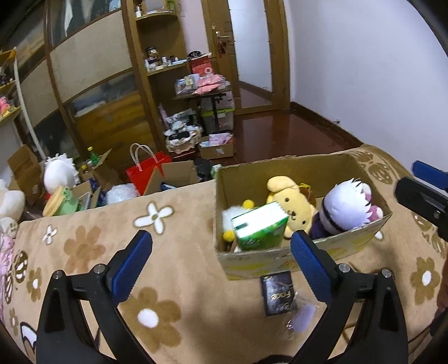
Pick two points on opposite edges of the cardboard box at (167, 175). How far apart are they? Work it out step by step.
True size ≈ 22.1 cm
Edges: (148, 180), (195, 169)
Size in the image = √((195 - 148)² + (180 - 169)²) = 48 px
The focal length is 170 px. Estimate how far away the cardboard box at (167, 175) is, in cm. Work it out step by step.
Distance from the camera = focal length × true size / size in the image = 170 × 22.1 / 48 = 78.3 cm
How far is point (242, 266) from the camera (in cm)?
18.6
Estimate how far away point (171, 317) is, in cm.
19.2
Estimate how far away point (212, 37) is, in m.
1.23
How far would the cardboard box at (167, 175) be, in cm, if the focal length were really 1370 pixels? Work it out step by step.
Distance from the camera = focal length × true size / size in the image = 1370 × 22.1 / 48 = 630.8 cm
